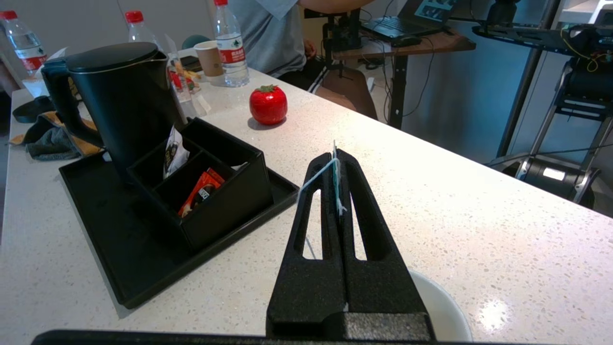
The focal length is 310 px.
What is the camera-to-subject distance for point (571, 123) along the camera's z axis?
1.144m

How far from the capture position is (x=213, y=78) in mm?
863

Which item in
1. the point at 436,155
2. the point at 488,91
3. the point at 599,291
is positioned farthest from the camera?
the point at 488,91

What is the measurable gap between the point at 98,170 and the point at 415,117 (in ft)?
5.520

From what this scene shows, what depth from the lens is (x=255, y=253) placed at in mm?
368

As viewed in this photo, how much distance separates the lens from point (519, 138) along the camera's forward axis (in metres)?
1.443

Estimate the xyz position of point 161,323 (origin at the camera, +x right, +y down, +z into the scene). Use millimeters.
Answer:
(-147, 149, 305)

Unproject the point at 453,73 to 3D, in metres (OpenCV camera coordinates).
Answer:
(0.724, -0.504, 1.539)

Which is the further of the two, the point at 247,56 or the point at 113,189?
the point at 247,56

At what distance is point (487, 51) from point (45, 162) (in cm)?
160.6

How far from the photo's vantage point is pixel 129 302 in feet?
1.024

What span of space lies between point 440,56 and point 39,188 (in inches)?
64.88

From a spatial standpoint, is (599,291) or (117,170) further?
(117,170)

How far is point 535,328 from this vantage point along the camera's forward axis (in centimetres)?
26.7

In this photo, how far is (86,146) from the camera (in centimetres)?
59.7

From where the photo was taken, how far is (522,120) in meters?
1.400

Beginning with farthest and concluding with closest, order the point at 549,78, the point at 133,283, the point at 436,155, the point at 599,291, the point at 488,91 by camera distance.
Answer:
1. the point at 488,91
2. the point at 549,78
3. the point at 436,155
4. the point at 133,283
5. the point at 599,291

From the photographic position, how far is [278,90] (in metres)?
0.619

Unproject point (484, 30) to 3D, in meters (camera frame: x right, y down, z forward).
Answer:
(0.620, -0.504, 1.077)

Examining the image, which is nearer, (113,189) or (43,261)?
(43,261)

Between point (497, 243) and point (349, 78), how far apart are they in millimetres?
1154

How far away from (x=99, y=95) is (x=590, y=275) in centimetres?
60.6

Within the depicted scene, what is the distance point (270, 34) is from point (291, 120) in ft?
2.456
